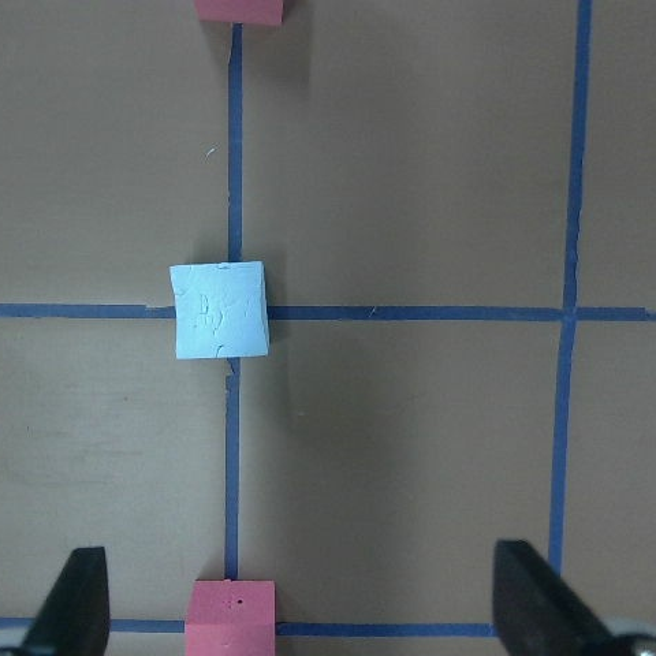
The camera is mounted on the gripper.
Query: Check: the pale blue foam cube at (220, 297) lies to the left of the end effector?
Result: yes
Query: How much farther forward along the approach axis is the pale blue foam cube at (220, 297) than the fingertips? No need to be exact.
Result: Approx. 10 in.
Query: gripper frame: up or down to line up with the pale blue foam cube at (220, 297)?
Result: Up.
